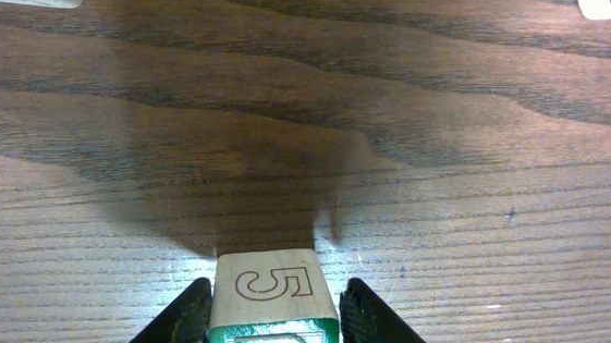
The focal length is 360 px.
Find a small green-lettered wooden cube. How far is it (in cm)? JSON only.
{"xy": [273, 321], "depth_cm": 7.9}
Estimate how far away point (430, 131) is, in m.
0.100
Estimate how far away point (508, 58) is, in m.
0.095
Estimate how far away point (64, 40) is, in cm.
8.4
